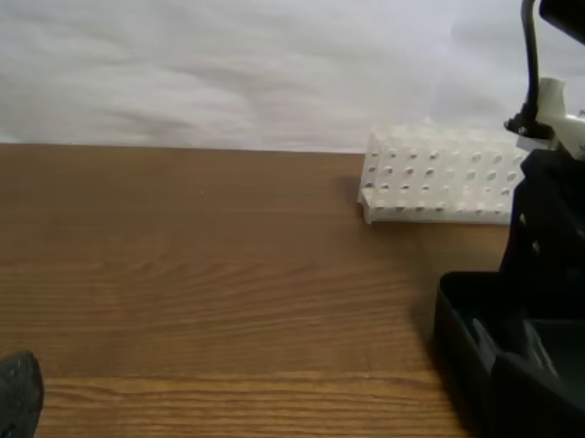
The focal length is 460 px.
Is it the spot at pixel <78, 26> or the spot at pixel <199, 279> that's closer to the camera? spot at pixel <199, 279>
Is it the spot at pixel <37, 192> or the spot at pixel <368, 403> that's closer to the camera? spot at pixel <368, 403>
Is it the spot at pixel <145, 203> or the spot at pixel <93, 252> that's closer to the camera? spot at pixel <93, 252>
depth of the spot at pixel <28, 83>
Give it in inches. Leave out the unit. 21.8
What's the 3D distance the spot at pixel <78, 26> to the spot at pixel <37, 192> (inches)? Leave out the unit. 8.2
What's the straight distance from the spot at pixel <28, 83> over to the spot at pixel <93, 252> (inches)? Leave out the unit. 11.7
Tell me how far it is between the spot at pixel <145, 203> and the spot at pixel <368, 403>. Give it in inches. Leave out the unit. 12.2
